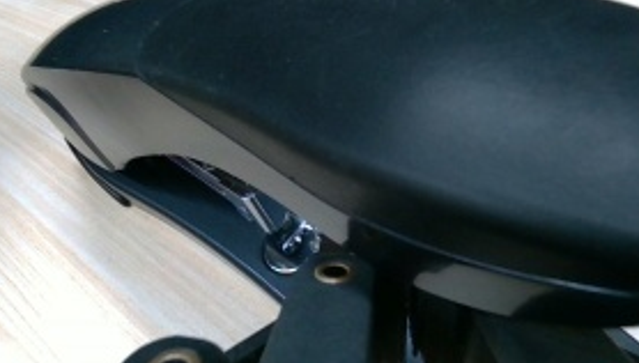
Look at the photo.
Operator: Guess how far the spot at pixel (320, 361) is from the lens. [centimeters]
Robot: 5.9
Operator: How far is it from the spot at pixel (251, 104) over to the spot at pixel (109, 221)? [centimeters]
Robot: 14.8
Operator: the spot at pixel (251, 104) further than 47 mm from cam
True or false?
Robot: true
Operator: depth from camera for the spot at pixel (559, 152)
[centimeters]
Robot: 5.5
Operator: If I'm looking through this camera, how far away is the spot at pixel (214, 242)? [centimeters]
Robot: 16.4
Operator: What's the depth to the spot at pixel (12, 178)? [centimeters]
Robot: 24.2
